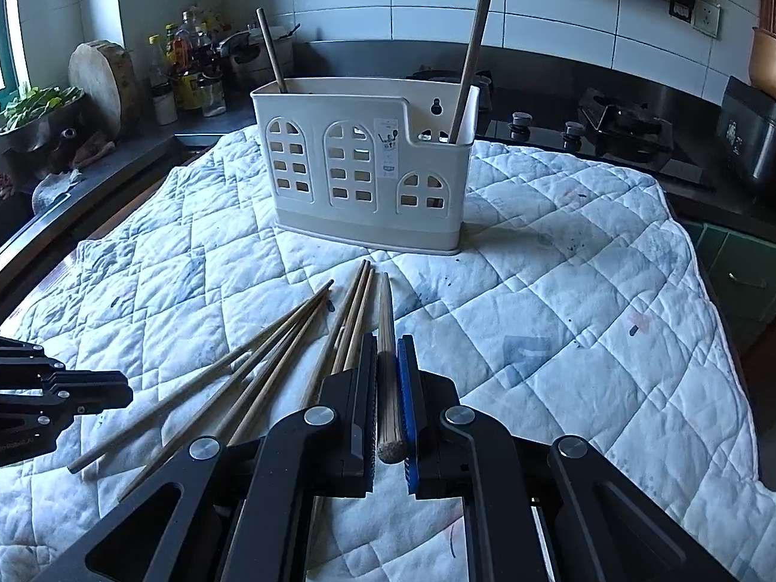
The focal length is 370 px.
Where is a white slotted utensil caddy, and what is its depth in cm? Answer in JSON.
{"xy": [365, 166], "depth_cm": 29.6}
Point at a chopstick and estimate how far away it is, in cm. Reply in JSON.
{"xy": [458, 117], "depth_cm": 24.5}
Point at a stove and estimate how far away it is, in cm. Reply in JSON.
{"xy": [616, 131], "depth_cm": 64.5}
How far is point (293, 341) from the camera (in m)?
0.258
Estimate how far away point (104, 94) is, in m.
0.653
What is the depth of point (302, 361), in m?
0.246
